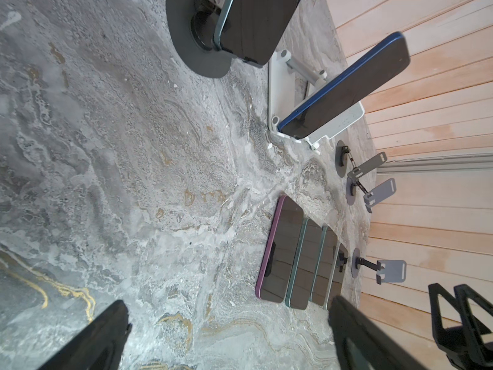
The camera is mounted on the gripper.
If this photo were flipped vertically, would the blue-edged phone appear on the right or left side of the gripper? right
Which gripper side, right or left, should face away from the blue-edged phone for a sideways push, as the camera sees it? left
